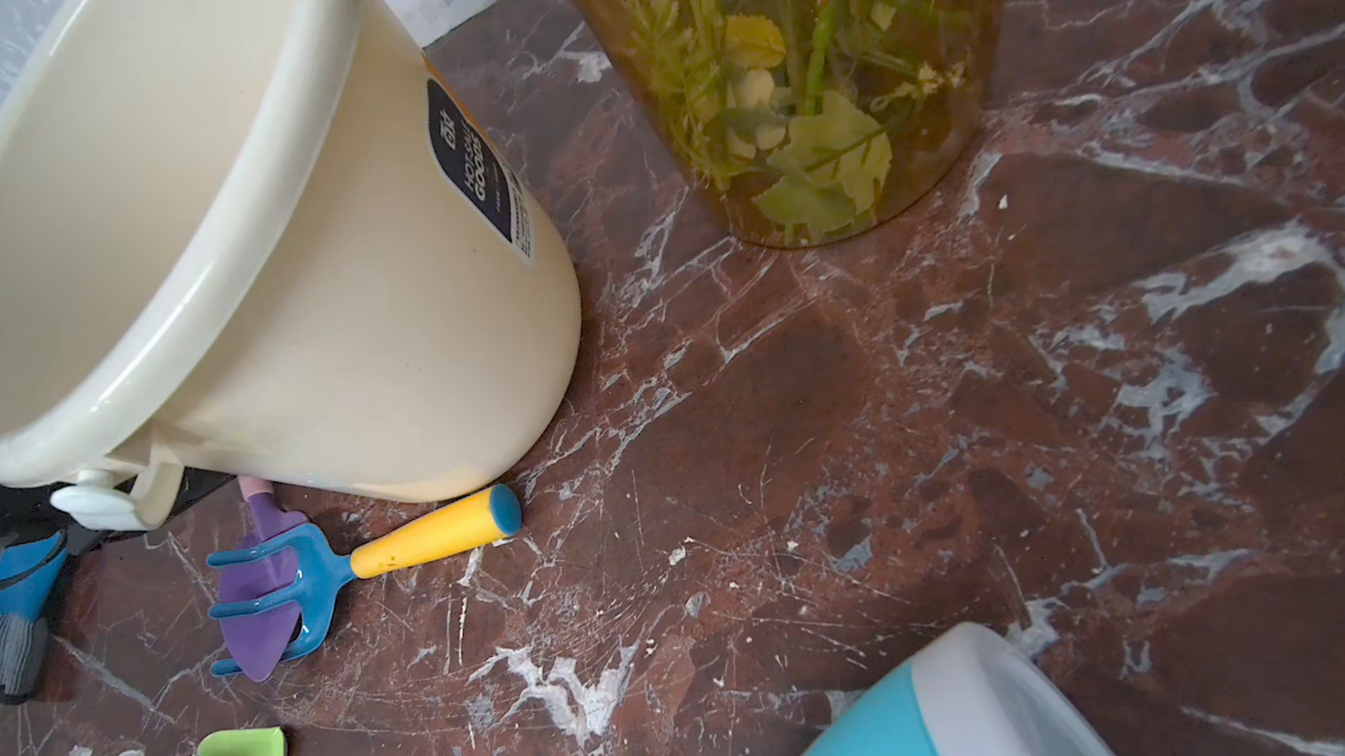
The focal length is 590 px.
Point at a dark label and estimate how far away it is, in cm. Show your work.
Location: (466, 158)
Endpoints: (429, 111), (531, 240)
Size in the image = √((531 − 429)² + (240 − 111)²) = 164 px
Real size ≈ 6.2 cm
Distance from the camera = focal length × real size ÷ size in the image = 590 × 6.2 ÷ 164 = 22.3 cm
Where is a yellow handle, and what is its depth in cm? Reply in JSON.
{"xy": [477, 520], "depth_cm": 29.4}
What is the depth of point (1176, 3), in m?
0.235
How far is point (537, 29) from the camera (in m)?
0.401
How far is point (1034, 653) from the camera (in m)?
0.205
